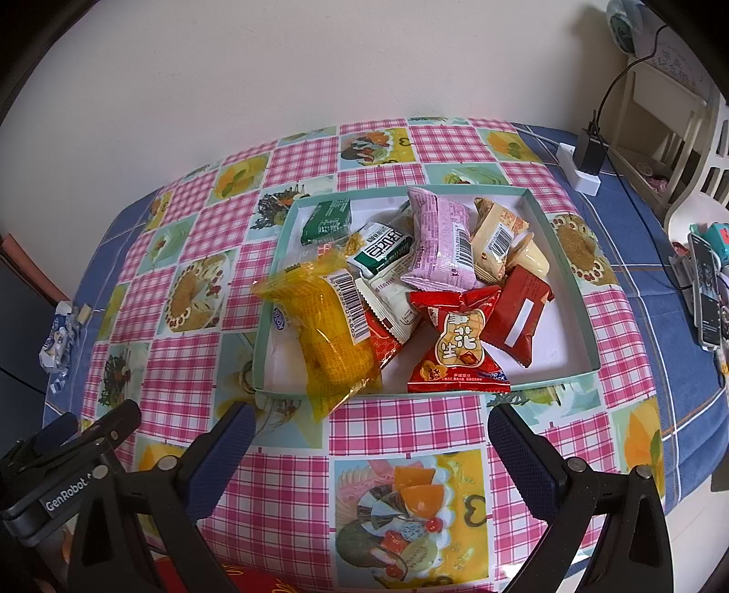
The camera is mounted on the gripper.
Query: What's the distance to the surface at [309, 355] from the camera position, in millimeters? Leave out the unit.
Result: 178
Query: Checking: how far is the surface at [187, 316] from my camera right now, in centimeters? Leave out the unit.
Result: 29.3
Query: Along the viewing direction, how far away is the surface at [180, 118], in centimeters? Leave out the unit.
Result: 37.1
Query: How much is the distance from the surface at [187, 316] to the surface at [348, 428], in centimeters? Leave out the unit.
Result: 24.0
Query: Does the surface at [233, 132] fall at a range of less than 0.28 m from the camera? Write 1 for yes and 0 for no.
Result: 0
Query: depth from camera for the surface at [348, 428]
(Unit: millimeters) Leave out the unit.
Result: 214
